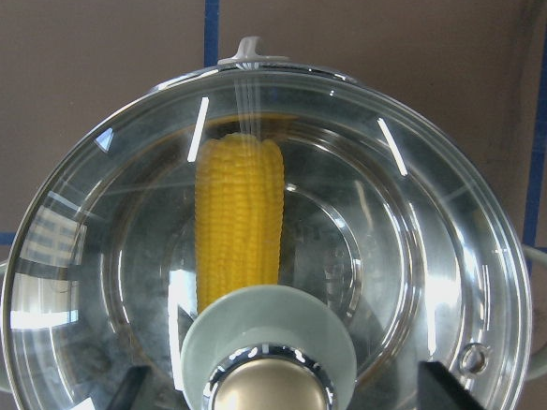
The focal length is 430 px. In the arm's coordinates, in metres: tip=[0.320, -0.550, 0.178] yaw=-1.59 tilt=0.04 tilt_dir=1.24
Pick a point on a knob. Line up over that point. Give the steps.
Knob: at (271, 400)
Spot straight below the gripper: (282, 372)
Offset right in the image ≈ -0.004 m
Offset up in the image ≈ -0.001 m
Image right, in the arm's axes = (cos(yaw), sin(yaw)) = (cos(-1.59), sin(-1.59)) = (-0.019, -1.000)
Image up, in the arm's axes = (-sin(yaw), cos(yaw)) = (1.000, -0.019)
Move = offset right × image right + offset up × image up = -0.004 × (-0.019, -1.000) + (-0.001) × (1.000, -0.019) = (-0.001, 0.004) m
Goal = tip + move = (0.320, -0.550) + (-0.001, 0.004) = (0.319, -0.546) m
Length of the move = √((-0.001)² + 0.004²) = 0.004 m
Lined up before the move (within 0.02 m)? 0.004 < 0.02, so yes
